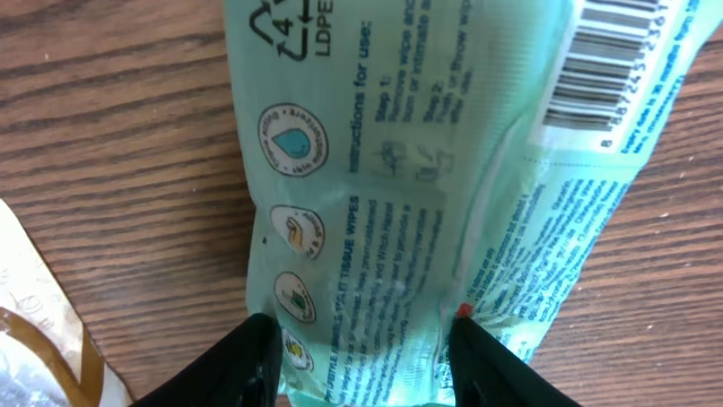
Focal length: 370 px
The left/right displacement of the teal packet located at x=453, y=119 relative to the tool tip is 0.6 inches right.
